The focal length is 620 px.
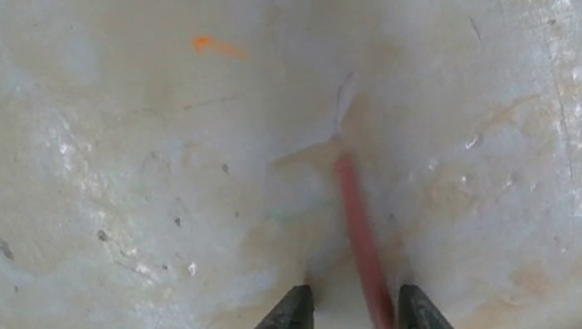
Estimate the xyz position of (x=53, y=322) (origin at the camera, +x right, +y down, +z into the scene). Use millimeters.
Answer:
(-60, 41, 164)

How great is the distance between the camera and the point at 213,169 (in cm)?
14.2

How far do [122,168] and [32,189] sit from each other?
23 mm

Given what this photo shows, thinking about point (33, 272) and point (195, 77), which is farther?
point (33, 272)

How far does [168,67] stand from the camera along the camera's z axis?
13.5cm

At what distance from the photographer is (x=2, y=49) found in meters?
0.140

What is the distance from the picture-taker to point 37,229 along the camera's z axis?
154mm

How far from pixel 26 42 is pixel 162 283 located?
62mm

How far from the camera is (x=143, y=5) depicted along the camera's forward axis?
131 millimetres

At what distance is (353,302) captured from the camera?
0.149 metres

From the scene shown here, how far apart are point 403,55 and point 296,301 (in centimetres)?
5.5

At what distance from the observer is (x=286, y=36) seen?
0.129 metres

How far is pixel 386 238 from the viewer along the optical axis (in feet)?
0.464

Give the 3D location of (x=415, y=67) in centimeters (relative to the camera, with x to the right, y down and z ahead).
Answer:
(2.6, -2.0, 12.7)

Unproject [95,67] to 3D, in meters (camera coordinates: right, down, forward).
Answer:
(-0.040, -0.020, 0.138)

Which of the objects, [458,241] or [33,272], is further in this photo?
[33,272]

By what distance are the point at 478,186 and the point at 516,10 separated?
0.125 feet

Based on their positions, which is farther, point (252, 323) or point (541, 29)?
point (252, 323)

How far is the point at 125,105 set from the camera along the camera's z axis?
14.0 centimetres

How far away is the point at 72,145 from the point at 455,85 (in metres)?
0.085
